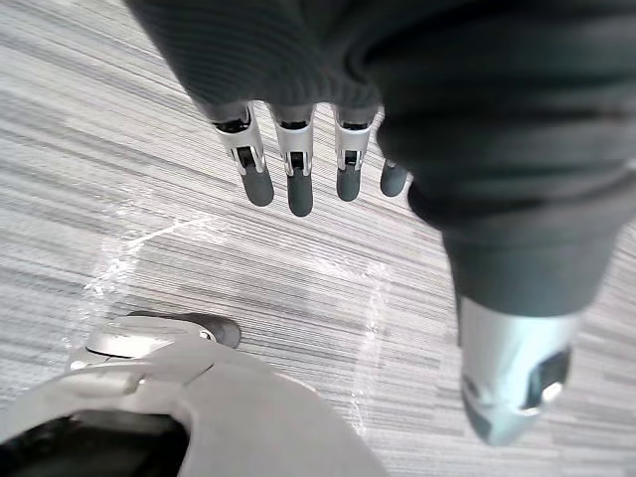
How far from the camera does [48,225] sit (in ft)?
1.457

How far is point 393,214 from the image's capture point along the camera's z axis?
2.353 feet

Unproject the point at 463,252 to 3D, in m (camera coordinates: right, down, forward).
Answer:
(0.028, 0.001, 0.061)

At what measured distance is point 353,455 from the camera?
142mm

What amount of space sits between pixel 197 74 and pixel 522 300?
9.2cm

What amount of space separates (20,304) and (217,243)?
0.916 ft

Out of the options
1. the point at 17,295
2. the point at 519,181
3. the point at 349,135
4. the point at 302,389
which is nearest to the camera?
the point at 519,181

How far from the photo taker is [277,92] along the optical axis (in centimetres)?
8.2

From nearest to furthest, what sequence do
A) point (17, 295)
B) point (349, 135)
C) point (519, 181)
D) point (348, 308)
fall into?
point (519, 181), point (349, 135), point (17, 295), point (348, 308)

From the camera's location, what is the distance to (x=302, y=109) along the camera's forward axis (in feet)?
0.388

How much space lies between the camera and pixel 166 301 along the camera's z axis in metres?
0.500

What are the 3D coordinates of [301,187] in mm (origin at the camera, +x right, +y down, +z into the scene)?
(-15, -36, 178)

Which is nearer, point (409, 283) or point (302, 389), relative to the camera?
point (302, 389)

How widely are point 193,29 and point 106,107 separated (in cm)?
56.0

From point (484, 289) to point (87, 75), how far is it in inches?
25.51

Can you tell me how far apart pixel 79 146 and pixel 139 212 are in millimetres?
127

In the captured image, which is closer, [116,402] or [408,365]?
[116,402]

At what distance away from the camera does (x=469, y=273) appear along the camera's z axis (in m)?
0.062

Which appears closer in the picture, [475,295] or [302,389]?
[475,295]

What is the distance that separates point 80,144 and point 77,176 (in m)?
0.051

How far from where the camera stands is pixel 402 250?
72.3 cm

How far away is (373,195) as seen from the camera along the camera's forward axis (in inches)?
27.38

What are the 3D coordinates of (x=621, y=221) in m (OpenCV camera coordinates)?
(0.050, -0.004, 0.051)
